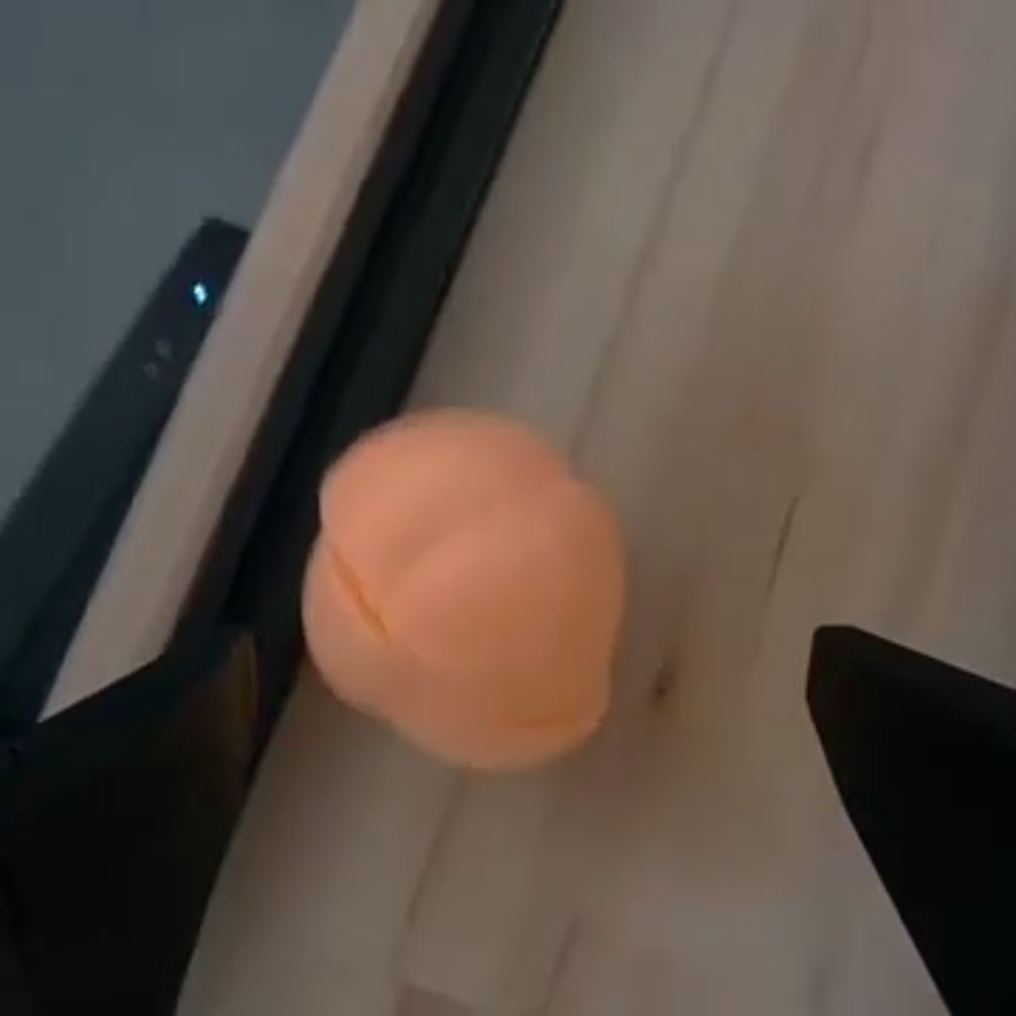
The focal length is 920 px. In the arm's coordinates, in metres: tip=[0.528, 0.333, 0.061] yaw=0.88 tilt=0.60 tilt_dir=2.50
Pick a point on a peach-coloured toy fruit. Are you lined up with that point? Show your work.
Peach-coloured toy fruit: pixel (464, 577)
Where the gripper would land if lowered vertically: (532, 687)
Offset right in the image ≈ -0.009 m
Offset up in the image ≈ 0.014 m
Image right, in the arm's axes = (cos(yaw), sin(yaw)) = (cos(0.88), sin(0.88)) = (0.637, 0.771)
Image up, in the arm's axes = (-sin(yaw), cos(yaw)) = (-0.771, 0.637)
Move = offset right * image right + offset up * image up = -0.009 * (0.637, 0.771) + 0.014 * (-0.771, 0.637) = (-0.017, 0.002) m
Target = tip + move = (0.528, 0.333) + (-0.017, 0.002) = (0.511, 0.335) m
Length of the move = sqrt((-0.017)^2 + 0.002^2) = 0.017 m
Lined up (within 0.02 m)? 0.017 < 0.02, so yes
